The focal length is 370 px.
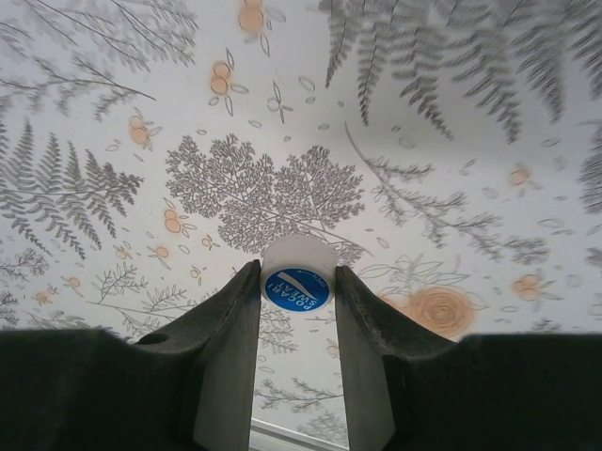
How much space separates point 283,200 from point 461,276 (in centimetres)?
11.4

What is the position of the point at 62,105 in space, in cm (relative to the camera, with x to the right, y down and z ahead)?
(-14.7, -7.2, 22.4)

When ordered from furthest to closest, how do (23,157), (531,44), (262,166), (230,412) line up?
(23,157)
(262,166)
(531,44)
(230,412)

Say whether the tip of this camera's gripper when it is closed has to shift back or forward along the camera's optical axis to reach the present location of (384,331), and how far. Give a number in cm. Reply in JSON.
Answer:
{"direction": "back", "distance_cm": 6.9}

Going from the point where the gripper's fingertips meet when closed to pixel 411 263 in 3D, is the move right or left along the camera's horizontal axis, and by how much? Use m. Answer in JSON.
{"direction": "right", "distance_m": 0.066}

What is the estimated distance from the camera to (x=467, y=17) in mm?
164

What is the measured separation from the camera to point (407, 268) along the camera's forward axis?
0.22 metres

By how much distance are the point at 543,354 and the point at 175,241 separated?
241mm

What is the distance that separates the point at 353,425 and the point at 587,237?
17.3cm

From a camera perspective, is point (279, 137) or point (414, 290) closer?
point (279, 137)

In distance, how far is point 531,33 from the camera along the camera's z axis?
16.2cm

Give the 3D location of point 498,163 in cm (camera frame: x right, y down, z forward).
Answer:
(9.9, -3.1, 18.7)

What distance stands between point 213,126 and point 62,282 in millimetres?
187

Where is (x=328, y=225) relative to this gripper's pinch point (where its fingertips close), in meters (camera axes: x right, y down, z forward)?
(0.017, -0.018, 0.071)

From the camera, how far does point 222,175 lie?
221 mm

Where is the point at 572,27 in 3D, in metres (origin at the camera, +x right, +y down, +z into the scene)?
(0.116, -0.085, 0.158)

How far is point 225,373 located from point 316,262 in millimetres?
63

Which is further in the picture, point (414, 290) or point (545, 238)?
point (414, 290)

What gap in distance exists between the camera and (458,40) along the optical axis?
0.554 feet

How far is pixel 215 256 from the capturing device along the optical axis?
9.69 inches

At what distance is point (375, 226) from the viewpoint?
0.21 metres

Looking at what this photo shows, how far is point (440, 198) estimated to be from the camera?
0.656ft

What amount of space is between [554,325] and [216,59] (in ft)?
0.80

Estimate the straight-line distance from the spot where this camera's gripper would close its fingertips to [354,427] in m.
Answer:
0.07

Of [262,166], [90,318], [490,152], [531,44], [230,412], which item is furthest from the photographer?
[90,318]

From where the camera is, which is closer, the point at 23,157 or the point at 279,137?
the point at 279,137

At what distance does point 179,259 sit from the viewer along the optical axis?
254 mm
